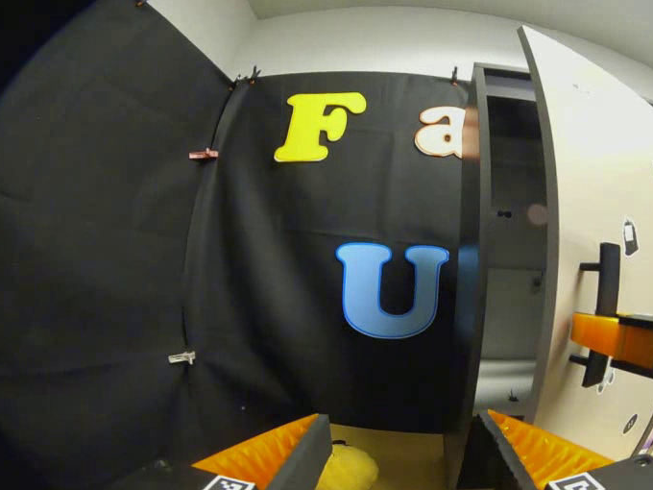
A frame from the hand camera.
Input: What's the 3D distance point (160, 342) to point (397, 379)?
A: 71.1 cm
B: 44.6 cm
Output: A
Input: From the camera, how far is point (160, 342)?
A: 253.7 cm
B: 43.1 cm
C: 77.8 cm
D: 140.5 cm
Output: C
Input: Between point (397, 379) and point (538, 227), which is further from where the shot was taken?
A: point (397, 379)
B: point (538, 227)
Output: A
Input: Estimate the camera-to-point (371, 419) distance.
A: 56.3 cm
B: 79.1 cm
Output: B
